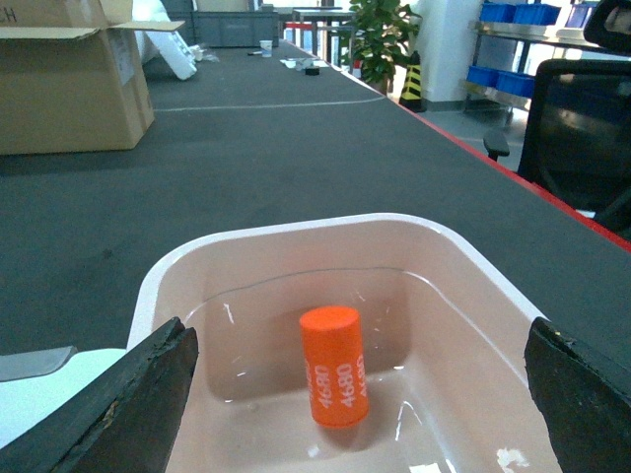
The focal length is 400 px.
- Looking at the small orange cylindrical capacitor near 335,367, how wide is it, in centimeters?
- 5 centimeters
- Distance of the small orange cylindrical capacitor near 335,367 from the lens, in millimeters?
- 303 millimeters
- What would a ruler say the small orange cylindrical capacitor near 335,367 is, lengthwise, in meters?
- 0.10 meters
